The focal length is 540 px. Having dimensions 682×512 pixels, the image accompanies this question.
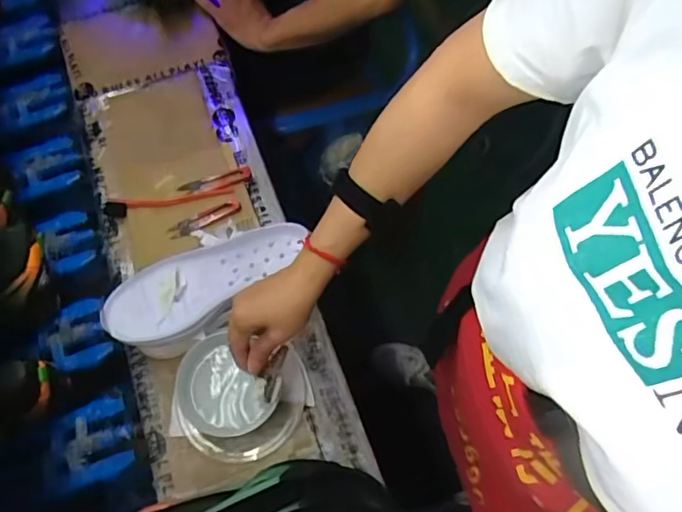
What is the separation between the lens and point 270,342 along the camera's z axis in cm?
51.2

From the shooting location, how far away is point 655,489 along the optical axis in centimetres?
24.4

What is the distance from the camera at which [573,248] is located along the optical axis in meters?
0.258

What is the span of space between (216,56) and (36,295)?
43.9 cm

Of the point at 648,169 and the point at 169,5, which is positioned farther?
the point at 169,5

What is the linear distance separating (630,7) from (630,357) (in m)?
0.163

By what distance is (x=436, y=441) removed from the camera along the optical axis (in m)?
1.302

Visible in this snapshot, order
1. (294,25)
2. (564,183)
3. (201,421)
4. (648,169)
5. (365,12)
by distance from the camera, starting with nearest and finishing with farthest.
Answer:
1. (648,169)
2. (564,183)
3. (201,421)
4. (365,12)
5. (294,25)

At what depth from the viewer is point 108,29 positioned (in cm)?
83.9

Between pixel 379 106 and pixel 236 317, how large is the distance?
0.684 meters

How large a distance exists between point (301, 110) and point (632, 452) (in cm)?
89.9

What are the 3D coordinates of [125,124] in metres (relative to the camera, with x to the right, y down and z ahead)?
(-0.317, -0.192, 0.768)

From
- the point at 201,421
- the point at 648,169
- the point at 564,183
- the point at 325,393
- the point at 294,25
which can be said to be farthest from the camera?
the point at 294,25

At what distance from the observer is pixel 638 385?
245mm

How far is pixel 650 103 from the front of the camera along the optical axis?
233 mm

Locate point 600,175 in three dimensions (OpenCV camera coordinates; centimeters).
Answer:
(11.8, -3.7, 25.3)

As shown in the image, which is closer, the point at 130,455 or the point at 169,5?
the point at 130,455

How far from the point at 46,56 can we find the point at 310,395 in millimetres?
737

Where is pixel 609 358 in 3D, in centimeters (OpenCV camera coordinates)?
(12.2, 4.7, 25.4)

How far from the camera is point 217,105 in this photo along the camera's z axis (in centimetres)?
78.8

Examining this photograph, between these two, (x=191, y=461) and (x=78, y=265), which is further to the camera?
(x=78, y=265)

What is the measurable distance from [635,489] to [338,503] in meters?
0.317

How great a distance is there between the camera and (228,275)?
621 millimetres
